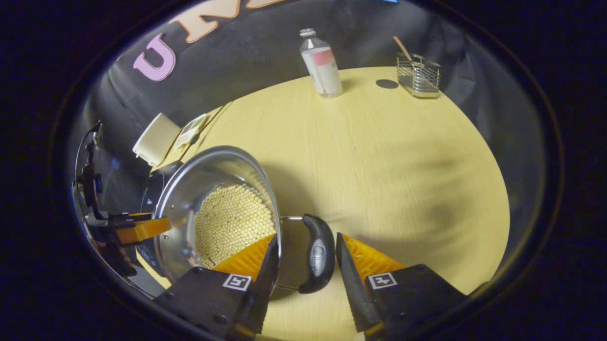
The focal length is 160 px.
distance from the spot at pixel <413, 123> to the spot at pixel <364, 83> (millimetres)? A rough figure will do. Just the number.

189

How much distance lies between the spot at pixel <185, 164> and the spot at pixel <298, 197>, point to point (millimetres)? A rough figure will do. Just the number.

208

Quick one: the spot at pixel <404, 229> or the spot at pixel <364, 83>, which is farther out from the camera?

spot at pixel <364, 83>

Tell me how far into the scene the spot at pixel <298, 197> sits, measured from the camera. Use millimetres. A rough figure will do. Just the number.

219

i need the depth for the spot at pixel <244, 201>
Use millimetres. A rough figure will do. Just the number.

225

